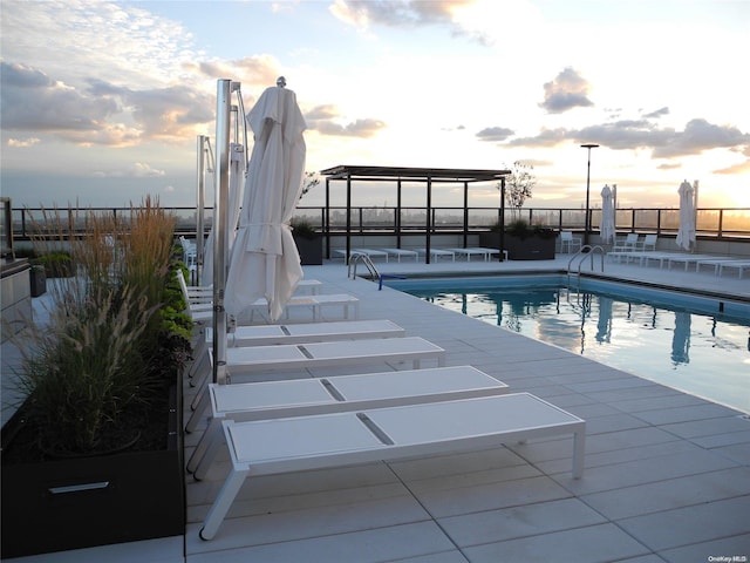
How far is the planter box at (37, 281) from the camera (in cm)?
813.3
